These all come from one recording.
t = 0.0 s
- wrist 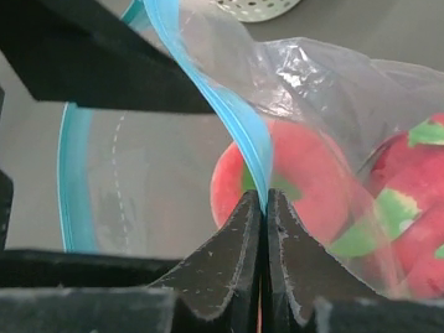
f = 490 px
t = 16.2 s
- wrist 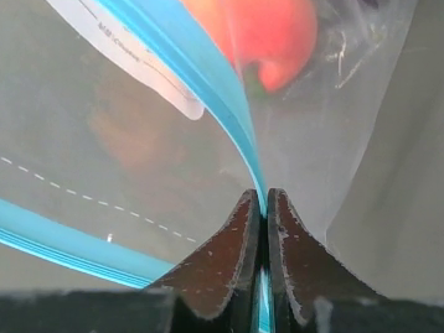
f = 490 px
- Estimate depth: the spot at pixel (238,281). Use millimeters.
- 82 mm
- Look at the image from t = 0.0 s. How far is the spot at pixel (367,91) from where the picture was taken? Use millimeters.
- 338 mm
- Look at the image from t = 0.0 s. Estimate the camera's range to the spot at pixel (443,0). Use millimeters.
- 349 mm
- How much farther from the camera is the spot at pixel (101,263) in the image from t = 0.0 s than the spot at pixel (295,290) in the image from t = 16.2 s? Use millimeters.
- 57 mm
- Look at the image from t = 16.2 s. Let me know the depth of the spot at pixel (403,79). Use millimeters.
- 250 mm
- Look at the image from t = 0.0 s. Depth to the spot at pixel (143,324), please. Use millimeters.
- 34 mm
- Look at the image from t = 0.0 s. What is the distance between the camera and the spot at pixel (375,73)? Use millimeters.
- 345 mm
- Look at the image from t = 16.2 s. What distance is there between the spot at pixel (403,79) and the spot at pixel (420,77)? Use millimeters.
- 9 mm
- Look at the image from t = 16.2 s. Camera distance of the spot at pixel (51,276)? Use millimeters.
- 341 mm
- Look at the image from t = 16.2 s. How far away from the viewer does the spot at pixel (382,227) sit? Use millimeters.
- 250 mm
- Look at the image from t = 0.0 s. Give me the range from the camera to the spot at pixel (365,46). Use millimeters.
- 366 mm
